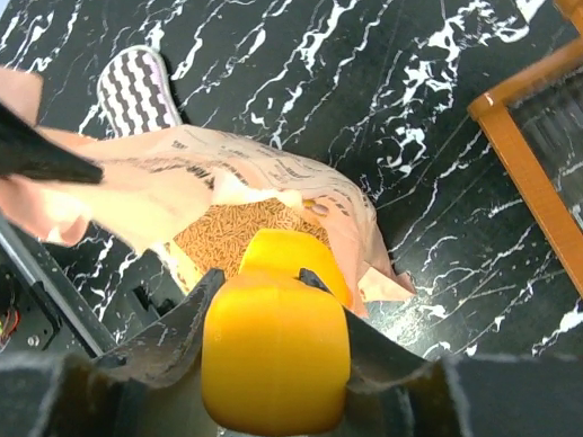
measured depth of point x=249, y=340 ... 7.4 cm
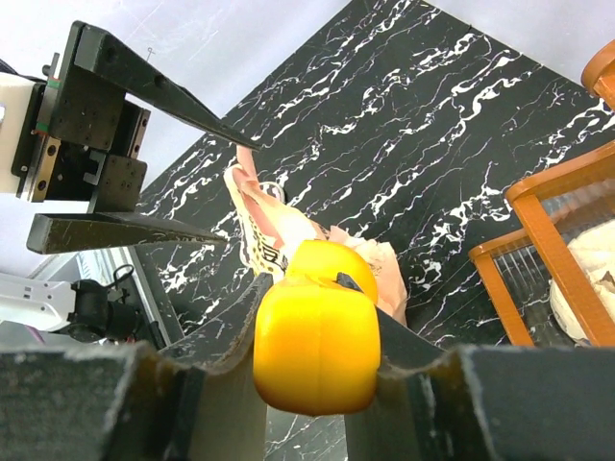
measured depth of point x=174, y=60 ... 70.4 cm
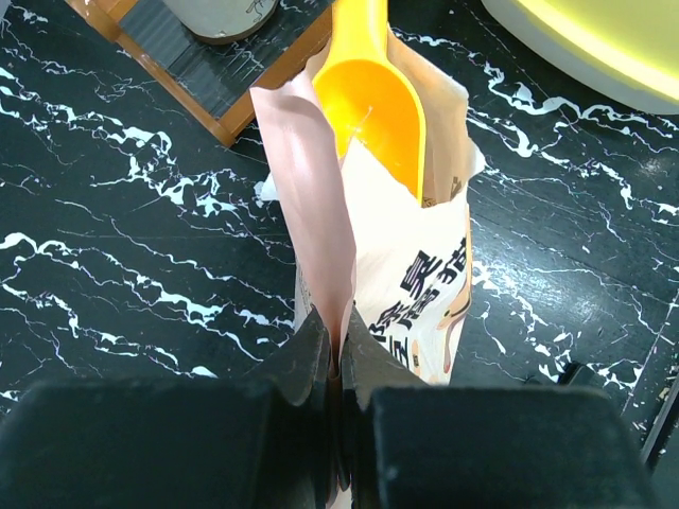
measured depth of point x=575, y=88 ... 37.8 cm
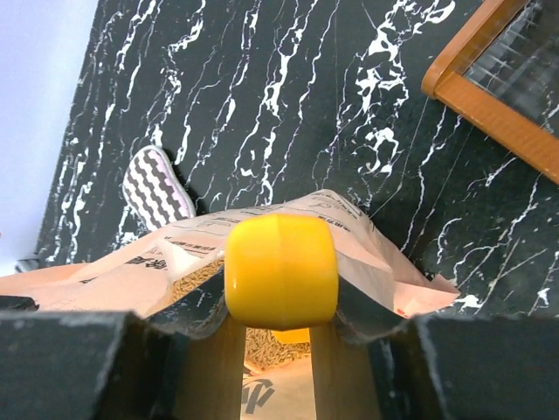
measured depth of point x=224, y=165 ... 39.6 cm
